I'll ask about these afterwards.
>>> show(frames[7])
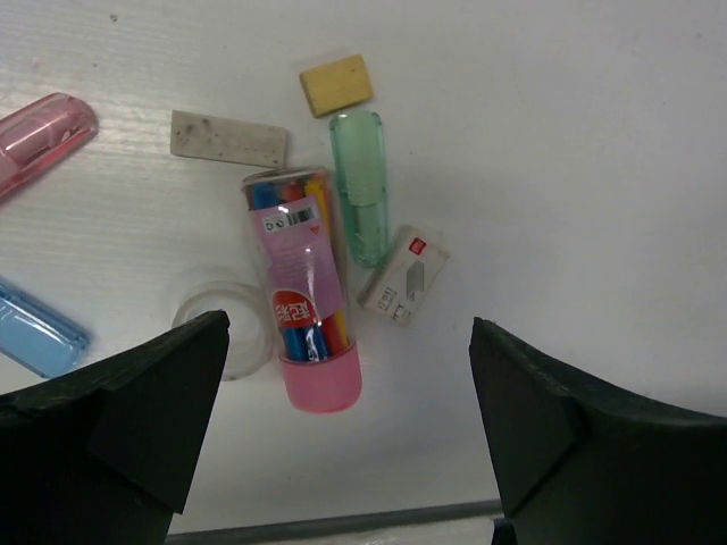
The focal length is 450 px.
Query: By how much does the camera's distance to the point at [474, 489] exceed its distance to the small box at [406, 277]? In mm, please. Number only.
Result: 69
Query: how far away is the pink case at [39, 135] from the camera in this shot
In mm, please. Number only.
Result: 195
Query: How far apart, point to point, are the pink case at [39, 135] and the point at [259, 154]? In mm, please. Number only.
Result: 96
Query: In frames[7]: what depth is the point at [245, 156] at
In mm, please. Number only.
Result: 224
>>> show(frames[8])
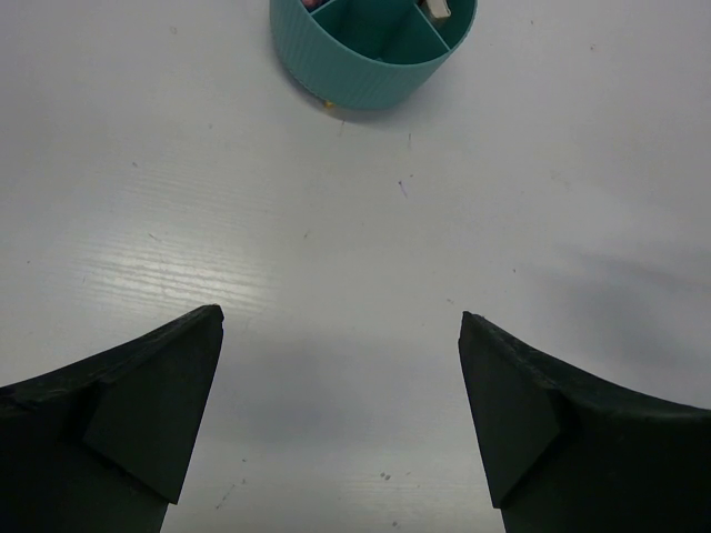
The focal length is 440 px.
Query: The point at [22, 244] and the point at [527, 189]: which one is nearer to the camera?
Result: point at [22, 244]
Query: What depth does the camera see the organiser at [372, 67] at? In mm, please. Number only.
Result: 297
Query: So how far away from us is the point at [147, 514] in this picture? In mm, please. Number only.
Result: 99
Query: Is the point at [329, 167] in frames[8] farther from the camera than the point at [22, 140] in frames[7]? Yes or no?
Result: Yes
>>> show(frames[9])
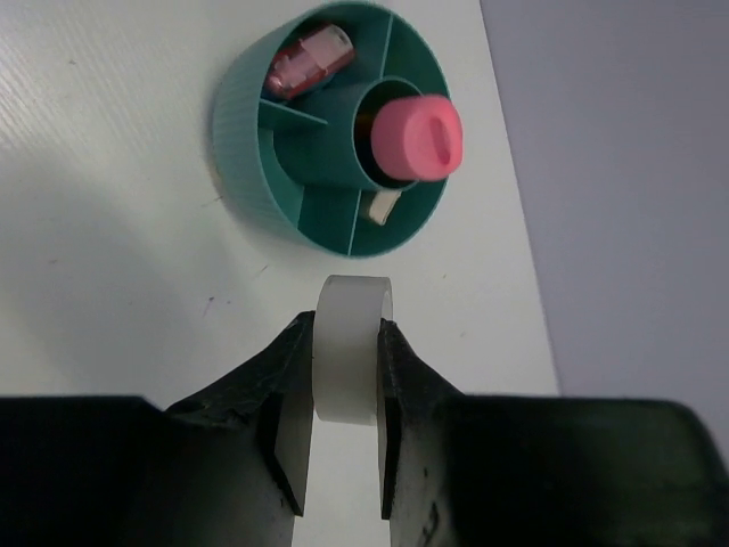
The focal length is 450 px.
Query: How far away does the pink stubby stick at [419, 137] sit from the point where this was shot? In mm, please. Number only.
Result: 218
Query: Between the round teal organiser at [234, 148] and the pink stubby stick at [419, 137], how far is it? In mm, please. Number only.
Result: 106
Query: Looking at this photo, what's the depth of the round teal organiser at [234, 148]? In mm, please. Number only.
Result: 252
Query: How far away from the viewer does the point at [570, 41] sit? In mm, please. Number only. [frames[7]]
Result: 266
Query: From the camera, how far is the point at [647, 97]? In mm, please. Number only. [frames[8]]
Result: 502
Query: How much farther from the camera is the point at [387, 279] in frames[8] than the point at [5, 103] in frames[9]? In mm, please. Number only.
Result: 143
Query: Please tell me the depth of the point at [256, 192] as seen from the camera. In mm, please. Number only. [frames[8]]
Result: 353
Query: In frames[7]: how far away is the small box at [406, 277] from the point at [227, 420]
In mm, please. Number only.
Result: 133
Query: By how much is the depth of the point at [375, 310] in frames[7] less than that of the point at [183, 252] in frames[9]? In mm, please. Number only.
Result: 55
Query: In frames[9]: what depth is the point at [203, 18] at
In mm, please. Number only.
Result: 287
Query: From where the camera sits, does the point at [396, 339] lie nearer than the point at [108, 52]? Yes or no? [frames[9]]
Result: Yes
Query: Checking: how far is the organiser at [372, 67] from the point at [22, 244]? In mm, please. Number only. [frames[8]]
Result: 272
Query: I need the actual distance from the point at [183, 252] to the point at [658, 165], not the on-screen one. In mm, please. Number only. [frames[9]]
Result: 403
